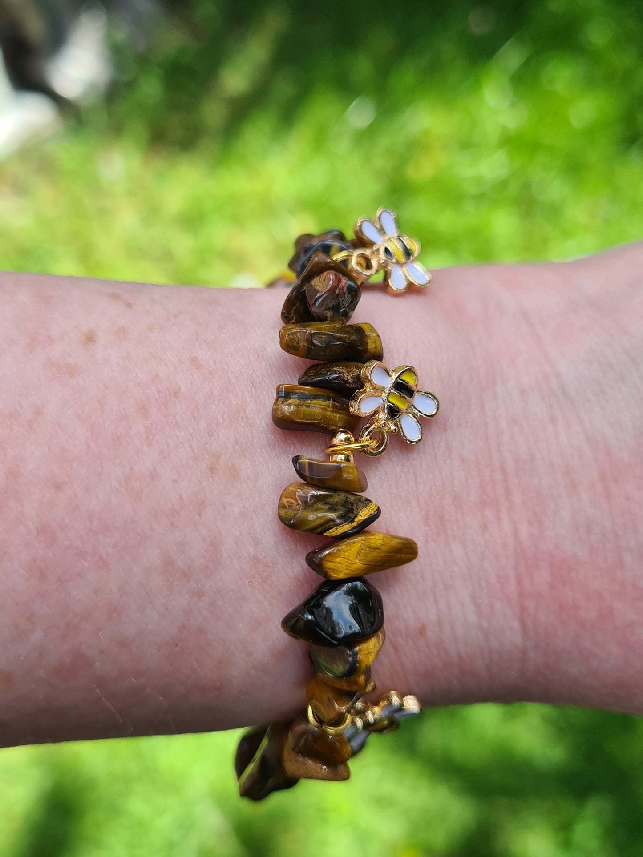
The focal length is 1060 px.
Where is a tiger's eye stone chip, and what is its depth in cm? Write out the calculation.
Position in the image: (362, 555)
Edges: (308, 563), (417, 546)
Span in the image = √((417 - 308)² + (563 - 546)²) = 110 px
True span ≈ 1.4 cm
Depth = focal length · true span / span in the image = 1060 · 1.4 / 110 = 13.5 cm
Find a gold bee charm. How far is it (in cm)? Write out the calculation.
Position in the image: (392, 403)
Edges: (363, 364), (419, 441)
Span in the image = √((419 - 363)² + (441 - 364)²) = 95 px
True span ≈ 1.2 cm
Depth = focal length · true span / span in the image = 1060 · 1.2 / 95 = 13.4 cm
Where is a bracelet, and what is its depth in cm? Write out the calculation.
Position in the image: (338, 500)
Edges: (321, 778), (359, 221)
Span in the image = √((359 - 321)² + (778 - 221)²) = 558 px
True span ≈ 7.1 cm
Depth = focal length · true span / span in the image = 1060 · 7.1 / 558 = 13.5 cm
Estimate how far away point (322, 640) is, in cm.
12.9
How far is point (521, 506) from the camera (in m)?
0.142
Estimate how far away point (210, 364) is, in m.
0.137
